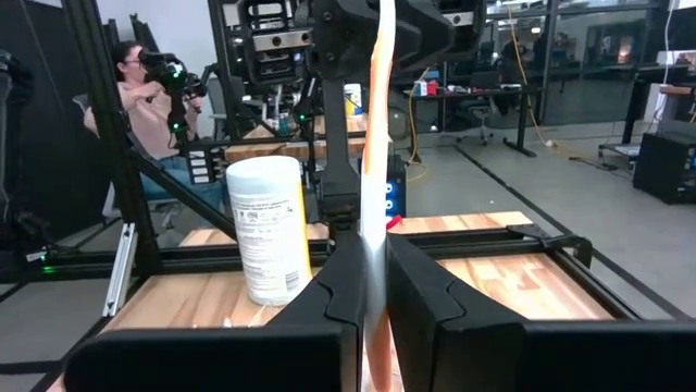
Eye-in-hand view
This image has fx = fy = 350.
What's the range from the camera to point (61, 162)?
2748 mm
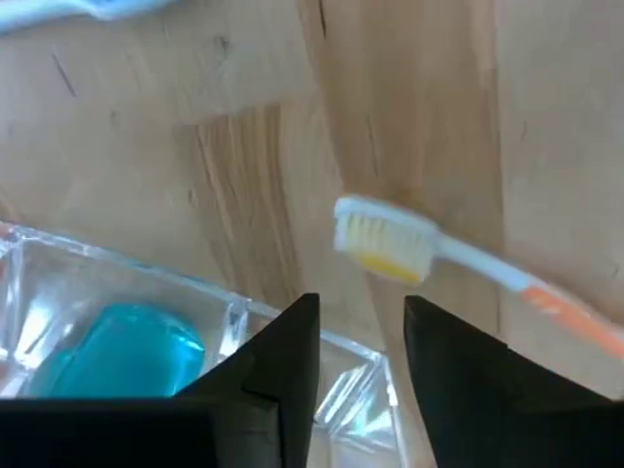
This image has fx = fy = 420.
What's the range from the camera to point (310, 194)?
118 mm
